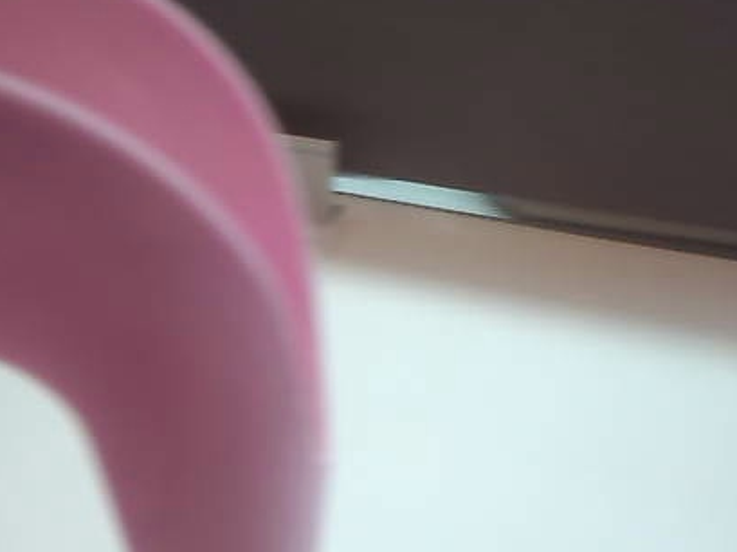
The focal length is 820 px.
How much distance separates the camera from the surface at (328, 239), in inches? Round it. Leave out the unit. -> 21
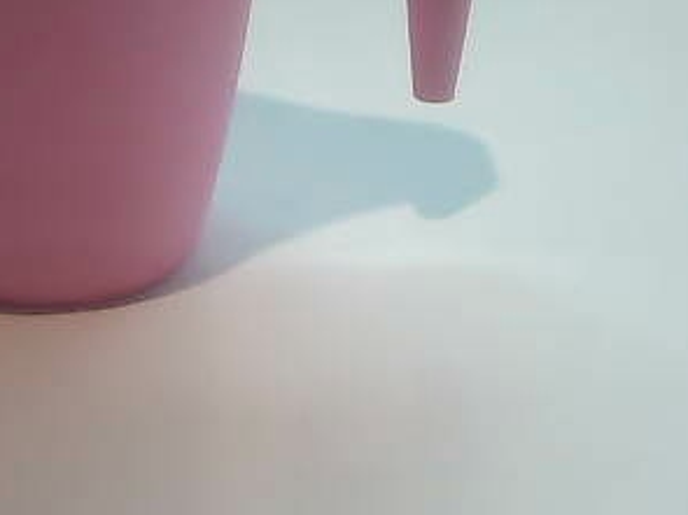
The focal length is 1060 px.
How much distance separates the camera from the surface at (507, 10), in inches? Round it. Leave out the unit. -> 19
